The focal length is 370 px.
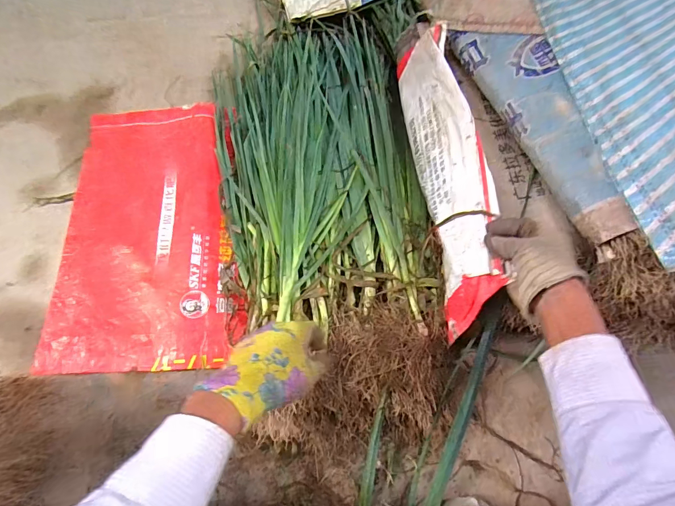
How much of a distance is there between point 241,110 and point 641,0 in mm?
652

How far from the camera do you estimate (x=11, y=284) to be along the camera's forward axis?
2.229ft

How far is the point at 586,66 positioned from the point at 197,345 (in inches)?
27.62

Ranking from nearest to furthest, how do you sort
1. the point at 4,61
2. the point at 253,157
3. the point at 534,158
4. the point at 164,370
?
the point at 534,158 → the point at 164,370 → the point at 253,157 → the point at 4,61

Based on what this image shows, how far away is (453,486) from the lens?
0.57m

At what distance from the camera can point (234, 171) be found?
0.72 meters

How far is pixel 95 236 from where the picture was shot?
2.327ft

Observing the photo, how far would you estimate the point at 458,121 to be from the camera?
549 millimetres

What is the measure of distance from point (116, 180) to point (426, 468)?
772 mm

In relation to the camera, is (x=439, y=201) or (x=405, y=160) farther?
(x=405, y=160)

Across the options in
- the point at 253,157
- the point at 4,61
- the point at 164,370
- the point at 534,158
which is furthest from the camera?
the point at 4,61

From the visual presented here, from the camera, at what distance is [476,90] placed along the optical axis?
0.62 meters

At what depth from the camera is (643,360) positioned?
0.67m

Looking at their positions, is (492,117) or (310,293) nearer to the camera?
(310,293)

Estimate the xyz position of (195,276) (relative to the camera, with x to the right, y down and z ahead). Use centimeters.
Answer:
(-25.3, 4.1, 65.5)

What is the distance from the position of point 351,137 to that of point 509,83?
0.27m

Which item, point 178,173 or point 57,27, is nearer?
point 178,173

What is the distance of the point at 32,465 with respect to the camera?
0.53m

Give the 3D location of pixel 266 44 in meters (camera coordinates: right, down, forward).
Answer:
(-0.170, -0.497, 0.885)

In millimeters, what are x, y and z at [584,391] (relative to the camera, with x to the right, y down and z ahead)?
(215, 121, 325)

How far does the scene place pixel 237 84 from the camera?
82.1 cm

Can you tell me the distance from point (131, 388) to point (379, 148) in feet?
1.93

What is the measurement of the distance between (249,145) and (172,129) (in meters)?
0.20
